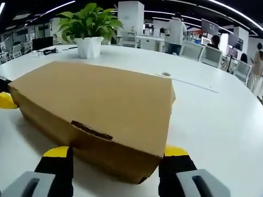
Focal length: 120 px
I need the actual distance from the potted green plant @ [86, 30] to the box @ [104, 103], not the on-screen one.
57.6 cm

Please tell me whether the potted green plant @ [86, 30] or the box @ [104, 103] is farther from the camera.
The potted green plant

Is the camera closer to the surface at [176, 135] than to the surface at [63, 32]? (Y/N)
Y

